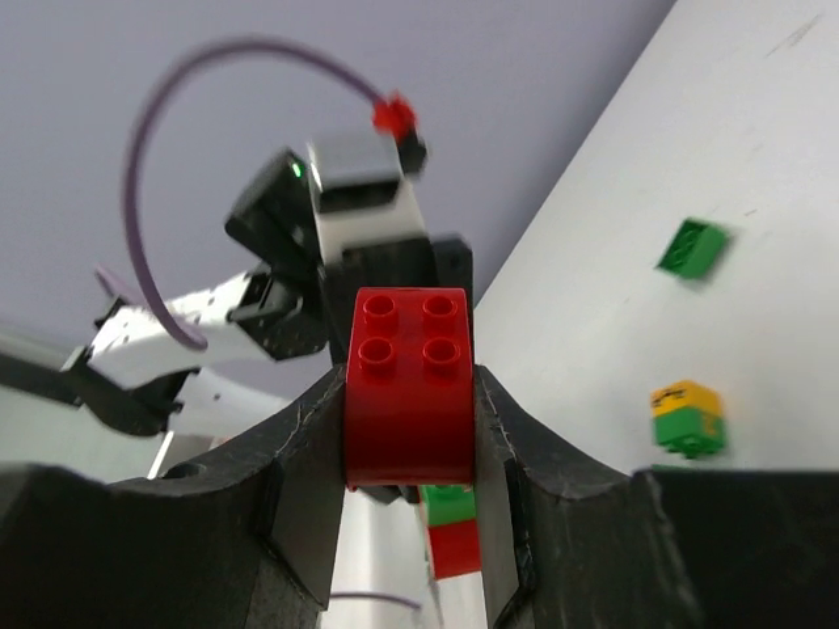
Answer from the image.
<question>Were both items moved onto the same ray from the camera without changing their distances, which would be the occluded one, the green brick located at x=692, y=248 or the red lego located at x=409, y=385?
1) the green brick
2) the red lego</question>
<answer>1)</answer>
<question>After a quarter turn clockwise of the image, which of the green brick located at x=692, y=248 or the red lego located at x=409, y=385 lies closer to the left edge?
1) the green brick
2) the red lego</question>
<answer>2)</answer>
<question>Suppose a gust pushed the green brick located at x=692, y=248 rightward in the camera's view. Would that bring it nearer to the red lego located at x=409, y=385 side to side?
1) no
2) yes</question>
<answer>1)</answer>
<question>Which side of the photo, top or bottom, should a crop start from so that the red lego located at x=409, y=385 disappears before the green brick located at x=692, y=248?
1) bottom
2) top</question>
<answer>1)</answer>
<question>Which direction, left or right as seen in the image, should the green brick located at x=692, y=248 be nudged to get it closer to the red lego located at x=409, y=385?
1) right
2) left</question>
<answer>2)</answer>
